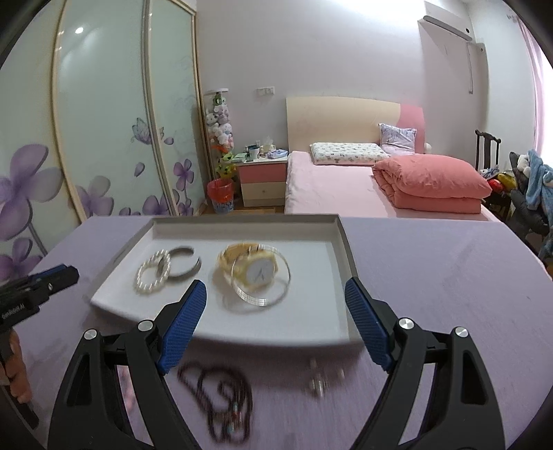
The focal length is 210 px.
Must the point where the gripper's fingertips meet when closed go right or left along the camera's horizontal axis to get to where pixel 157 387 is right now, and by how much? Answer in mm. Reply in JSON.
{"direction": "left", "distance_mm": 36}

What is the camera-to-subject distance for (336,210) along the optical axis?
0.999 metres

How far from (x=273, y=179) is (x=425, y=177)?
4.130 ft

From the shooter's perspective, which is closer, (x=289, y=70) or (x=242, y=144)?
(x=289, y=70)

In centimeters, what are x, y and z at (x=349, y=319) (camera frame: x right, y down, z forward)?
(7.1, 9.2, 18.5)

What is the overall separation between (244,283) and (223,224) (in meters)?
0.131

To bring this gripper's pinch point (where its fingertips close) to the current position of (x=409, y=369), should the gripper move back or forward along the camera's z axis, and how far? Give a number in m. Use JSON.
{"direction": "back", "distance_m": 0.083}

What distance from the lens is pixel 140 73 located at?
93.2cm

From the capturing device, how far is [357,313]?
0.093 meters

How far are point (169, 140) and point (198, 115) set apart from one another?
1.996 ft

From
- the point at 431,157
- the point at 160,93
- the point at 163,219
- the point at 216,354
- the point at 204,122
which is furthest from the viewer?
the point at 204,122

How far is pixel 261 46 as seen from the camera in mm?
1501

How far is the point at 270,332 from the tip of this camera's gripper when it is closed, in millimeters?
86

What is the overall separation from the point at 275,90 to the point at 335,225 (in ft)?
6.262

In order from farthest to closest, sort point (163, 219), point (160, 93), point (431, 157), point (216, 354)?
point (160, 93) → point (431, 157) → point (163, 219) → point (216, 354)

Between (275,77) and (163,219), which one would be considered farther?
(275,77)

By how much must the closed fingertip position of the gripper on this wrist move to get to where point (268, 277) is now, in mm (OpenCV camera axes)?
(-10, 21, 103)

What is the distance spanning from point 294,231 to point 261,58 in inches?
79.70

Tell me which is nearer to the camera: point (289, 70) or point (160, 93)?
point (160, 93)

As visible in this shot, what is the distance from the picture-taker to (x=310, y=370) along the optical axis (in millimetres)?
148

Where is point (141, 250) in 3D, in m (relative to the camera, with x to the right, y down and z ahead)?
(-0.221, 0.041, 0.299)

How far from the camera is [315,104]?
1.725m

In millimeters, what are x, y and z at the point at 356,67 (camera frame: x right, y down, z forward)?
(758, -1489, 1512)

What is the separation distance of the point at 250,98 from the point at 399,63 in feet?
5.184

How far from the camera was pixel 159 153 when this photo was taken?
1.285 meters

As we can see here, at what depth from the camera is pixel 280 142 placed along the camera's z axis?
78.12 inches

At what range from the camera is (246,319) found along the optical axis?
20.0 centimetres
